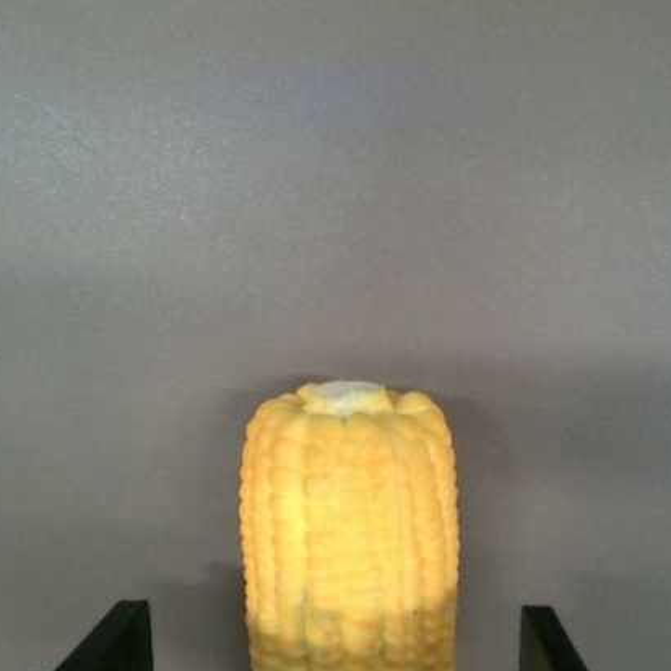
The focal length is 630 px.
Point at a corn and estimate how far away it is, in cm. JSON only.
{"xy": [348, 465], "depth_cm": 12.5}
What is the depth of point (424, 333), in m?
0.164
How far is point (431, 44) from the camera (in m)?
0.152
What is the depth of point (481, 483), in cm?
17.1
